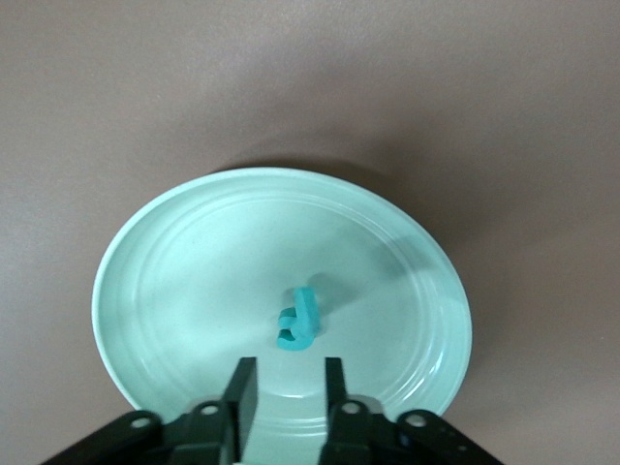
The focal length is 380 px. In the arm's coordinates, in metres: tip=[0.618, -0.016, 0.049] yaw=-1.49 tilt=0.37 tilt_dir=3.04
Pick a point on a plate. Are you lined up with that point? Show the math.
Plate: at (199, 275)
Going straight down, the gripper lands at: (298, 321)
Offset right in the image ≈ -0.054 m
Offset up in the image ≈ 0.021 m
Image right, in the arm's axes = (cos(yaw), sin(yaw)) = (cos(-1.49), sin(-1.49)) = (0.081, -0.997)
Image up, in the arm's axes = (-sin(yaw), cos(yaw)) = (0.997, 0.081)
Move = offset right * image right + offset up * image up = -0.054 * (0.081, -0.997) + 0.021 * (0.997, 0.081) = (0.017, 0.056) m
Target = tip + move = (0.618, -0.016) + (0.017, 0.056) = (0.635, 0.040) m
Distance to move = sqrt(0.017^2 + 0.056^2) = 0.059 m
Lined up (within 0.02 m)? 0.059 >= 0.02, so no
